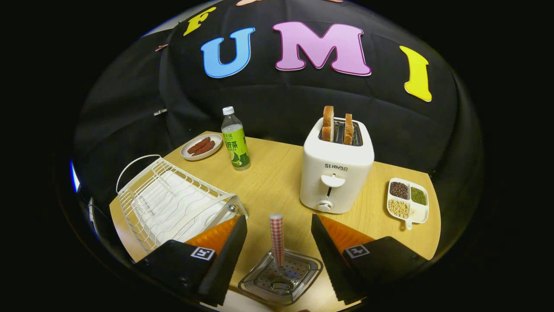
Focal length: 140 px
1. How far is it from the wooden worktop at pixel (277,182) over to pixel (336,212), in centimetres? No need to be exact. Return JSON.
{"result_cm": 18}
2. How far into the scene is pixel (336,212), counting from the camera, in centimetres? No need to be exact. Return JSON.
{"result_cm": 27}
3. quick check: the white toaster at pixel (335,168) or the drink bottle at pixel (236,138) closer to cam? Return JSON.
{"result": "white toaster"}
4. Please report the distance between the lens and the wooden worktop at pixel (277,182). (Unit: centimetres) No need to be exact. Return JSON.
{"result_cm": 38}
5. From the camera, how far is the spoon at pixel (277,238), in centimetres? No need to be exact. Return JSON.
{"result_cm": 14}
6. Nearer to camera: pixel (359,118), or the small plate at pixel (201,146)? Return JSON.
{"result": "pixel (359,118)"}
